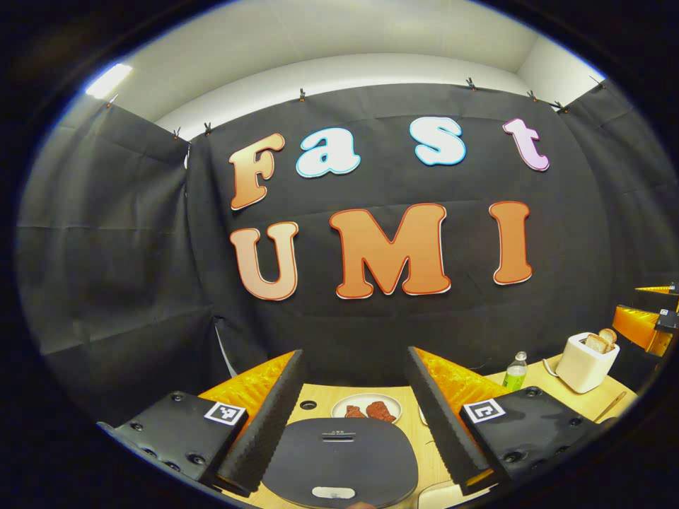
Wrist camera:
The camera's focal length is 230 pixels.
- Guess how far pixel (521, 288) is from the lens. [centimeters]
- roughly 54.5 cm
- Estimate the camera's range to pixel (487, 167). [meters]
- roughly 0.593 m
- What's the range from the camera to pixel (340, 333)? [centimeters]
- roughly 73.9 cm
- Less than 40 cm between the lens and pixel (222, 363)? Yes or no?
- no
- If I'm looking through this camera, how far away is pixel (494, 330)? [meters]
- roughly 0.566 m
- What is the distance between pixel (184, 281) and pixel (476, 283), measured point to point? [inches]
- roughly 45.0 in
